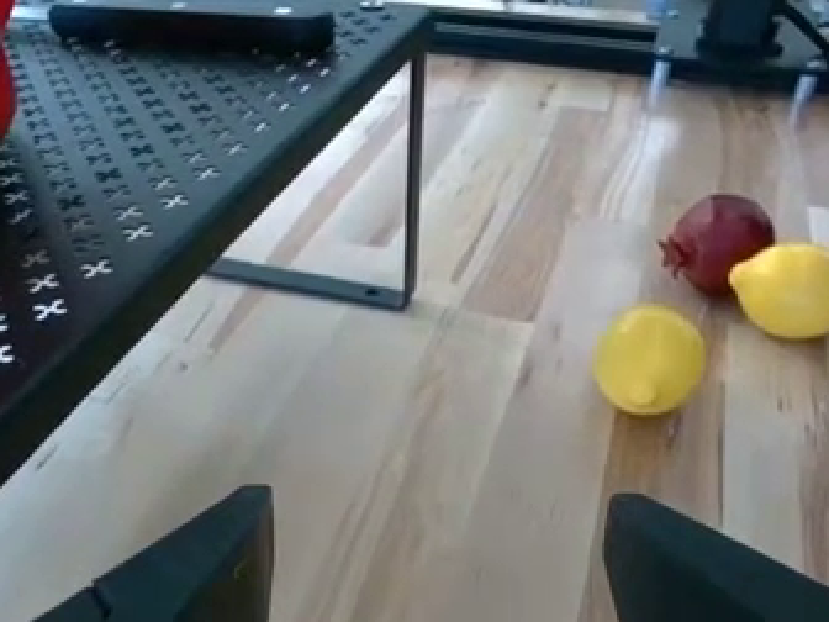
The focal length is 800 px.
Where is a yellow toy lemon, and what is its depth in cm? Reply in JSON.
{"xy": [652, 344], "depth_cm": 31.7}
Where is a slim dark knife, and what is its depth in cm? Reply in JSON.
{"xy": [136, 23], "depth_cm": 28.2}
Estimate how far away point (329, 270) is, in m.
0.423
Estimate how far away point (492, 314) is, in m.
0.390
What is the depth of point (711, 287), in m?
0.392
